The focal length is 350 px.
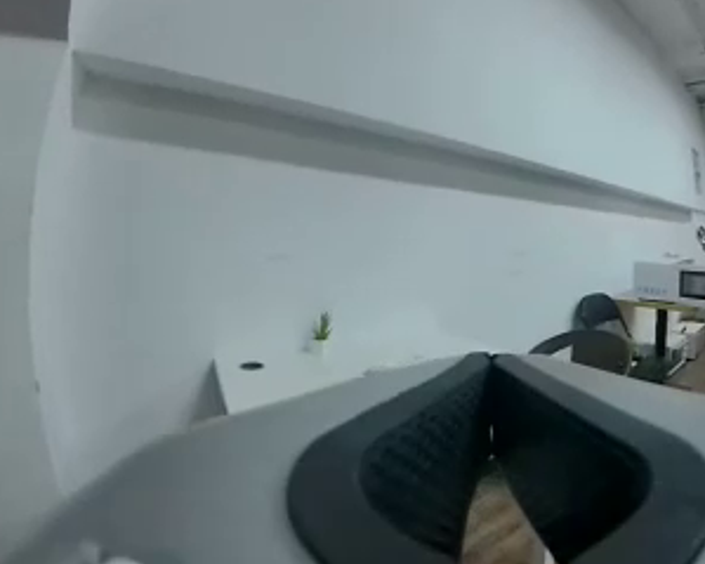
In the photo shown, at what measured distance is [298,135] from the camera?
110.8cm

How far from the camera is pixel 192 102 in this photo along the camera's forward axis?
0.973 m

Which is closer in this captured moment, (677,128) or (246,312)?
(246,312)

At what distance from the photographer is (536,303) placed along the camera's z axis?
1659 millimetres

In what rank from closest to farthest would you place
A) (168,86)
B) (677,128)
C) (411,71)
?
(168,86)
(411,71)
(677,128)

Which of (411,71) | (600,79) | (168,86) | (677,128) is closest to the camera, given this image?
(168,86)

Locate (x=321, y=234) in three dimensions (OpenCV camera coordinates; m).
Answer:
(-0.100, -0.148, 1.186)

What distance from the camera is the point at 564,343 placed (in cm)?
160.1

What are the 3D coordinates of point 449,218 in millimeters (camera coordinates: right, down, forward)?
(375, -247, 1379)

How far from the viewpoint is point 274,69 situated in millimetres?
892

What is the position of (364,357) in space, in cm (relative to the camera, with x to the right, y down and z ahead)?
(3.1, 23.3, 116.1)

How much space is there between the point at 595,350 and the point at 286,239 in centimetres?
146.7

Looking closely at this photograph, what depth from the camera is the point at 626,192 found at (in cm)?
186.5

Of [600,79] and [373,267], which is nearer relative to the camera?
[373,267]

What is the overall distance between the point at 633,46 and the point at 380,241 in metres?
2.650

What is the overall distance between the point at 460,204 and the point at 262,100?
2.793 feet

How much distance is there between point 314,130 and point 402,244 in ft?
1.640

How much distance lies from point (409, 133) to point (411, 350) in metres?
0.736

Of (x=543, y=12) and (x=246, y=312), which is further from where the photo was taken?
(x=543, y=12)

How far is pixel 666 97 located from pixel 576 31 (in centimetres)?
176.5

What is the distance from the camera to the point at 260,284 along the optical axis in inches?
44.64

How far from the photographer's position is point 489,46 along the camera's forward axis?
3.847 feet

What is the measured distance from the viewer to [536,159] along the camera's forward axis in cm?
134.1
